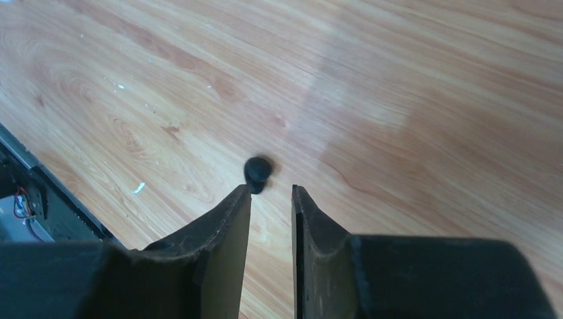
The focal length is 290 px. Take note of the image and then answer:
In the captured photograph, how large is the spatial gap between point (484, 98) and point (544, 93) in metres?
0.02

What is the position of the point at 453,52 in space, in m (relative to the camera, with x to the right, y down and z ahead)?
(0.078, -0.047, 0.126)

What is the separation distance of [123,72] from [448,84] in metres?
0.26

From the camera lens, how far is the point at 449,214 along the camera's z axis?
0.15m

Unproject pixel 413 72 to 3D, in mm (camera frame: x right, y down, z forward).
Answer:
(65, -41, 136)

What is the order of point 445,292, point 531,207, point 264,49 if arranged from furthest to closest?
1. point 264,49
2. point 531,207
3. point 445,292

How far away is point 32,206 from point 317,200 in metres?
0.55

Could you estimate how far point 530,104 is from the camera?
11.7 cm

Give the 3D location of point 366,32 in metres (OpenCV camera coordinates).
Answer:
(0.044, -0.063, 0.143)

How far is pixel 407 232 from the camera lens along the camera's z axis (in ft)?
0.53

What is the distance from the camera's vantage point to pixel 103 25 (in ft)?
0.84

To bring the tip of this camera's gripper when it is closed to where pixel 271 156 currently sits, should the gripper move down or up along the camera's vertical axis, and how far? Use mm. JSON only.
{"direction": "up", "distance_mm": 19}

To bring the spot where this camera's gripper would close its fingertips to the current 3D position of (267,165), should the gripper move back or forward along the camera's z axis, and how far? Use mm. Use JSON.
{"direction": "forward", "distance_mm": 49}

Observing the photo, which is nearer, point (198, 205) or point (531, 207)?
point (531, 207)

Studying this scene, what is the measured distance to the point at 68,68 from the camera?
1.021 ft

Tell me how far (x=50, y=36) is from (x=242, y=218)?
34.5 centimetres

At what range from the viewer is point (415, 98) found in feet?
0.46

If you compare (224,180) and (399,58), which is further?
(224,180)

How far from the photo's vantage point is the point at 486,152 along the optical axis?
130mm

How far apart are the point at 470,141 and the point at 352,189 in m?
0.07

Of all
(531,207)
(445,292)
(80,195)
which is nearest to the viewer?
(445,292)

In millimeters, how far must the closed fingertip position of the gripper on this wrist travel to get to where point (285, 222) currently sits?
67

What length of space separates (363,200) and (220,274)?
0.366 feet

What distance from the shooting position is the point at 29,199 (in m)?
0.49

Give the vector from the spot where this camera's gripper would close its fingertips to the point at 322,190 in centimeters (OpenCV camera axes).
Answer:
(3.4, 0.3, 3.3)

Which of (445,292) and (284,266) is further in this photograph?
(284,266)

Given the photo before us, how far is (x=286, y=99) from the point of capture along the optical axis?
0.18 metres
